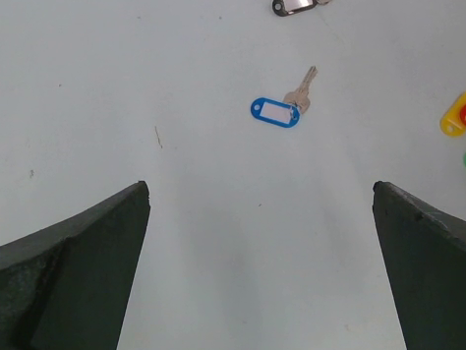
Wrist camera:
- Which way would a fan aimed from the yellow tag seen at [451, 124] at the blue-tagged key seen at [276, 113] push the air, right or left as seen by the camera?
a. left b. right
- a
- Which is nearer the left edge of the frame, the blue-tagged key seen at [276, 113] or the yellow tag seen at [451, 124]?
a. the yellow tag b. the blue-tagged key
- b
